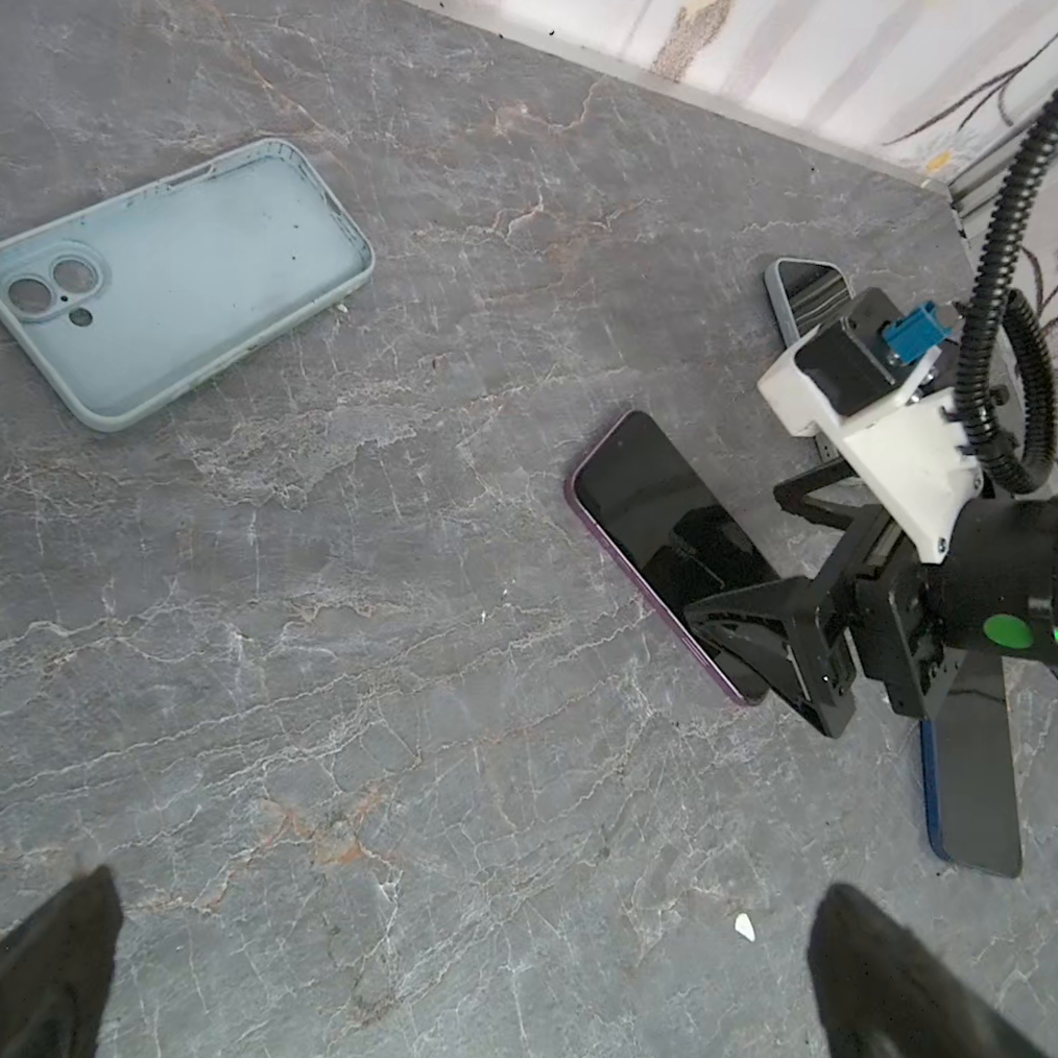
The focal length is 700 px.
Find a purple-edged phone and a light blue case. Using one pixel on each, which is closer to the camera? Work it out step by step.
Purple-edged phone: at (643, 501), depth ~ 35.9 cm
Light blue case: at (149, 288), depth ~ 28.3 cm
Compare the depths: 28.3 < 35.9
Closer to the camera: light blue case
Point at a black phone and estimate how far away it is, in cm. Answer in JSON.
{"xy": [970, 766], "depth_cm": 41.0}
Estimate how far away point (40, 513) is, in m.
0.245
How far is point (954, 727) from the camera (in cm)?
41.5
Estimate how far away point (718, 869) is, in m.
0.324
